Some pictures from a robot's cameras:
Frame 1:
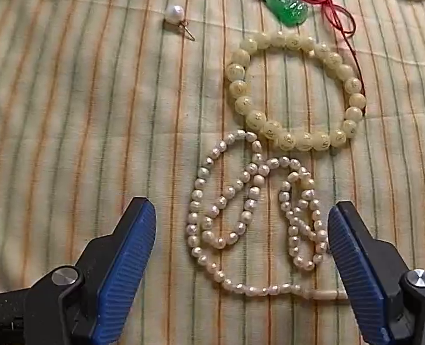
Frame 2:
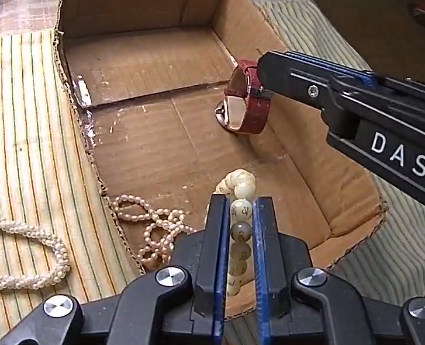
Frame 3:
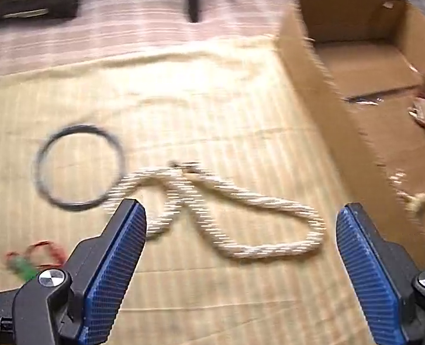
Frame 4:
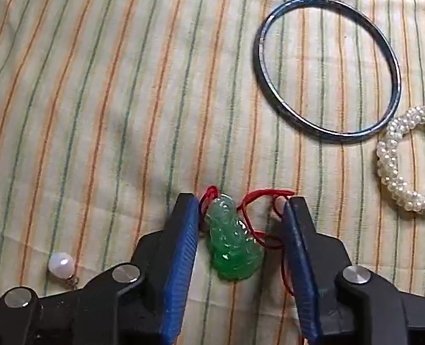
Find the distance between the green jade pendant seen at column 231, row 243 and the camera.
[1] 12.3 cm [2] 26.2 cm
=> [1] 12.3 cm
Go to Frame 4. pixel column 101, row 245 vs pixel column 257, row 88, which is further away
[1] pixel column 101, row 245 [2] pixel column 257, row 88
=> [2] pixel column 257, row 88
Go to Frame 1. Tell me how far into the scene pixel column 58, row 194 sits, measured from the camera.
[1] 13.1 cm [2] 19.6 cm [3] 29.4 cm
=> [1] 13.1 cm
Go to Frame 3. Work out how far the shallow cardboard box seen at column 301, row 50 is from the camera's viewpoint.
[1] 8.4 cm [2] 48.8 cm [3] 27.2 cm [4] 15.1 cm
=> [3] 27.2 cm
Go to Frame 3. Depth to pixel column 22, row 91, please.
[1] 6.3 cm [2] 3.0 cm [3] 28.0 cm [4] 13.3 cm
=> [3] 28.0 cm
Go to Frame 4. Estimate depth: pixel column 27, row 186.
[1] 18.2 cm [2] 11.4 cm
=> [2] 11.4 cm
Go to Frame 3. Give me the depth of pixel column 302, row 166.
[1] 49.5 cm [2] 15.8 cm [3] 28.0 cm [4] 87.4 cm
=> [3] 28.0 cm
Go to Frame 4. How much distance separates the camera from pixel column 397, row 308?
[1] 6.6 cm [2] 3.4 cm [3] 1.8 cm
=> [1] 6.6 cm
